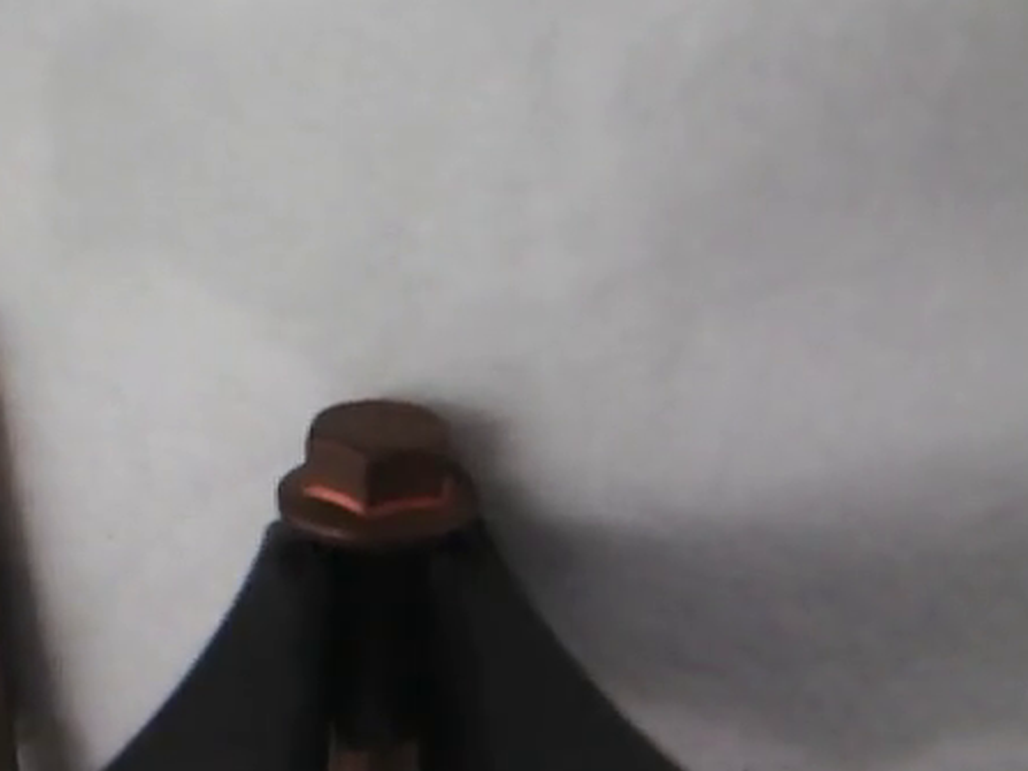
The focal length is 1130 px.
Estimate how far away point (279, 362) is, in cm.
11.9
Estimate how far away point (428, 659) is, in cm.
10.8
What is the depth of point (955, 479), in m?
0.097
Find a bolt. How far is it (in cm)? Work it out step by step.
Position in the image: (376, 466)
Opposite edges: (290, 472), (468, 472)
Apparent size = 468 - 290 = 178 px
Physical size ~ 1.7 cm
Depth = focal length * physical size / apparent size = 1130 * 1.7 / 178 = 10.8 cm
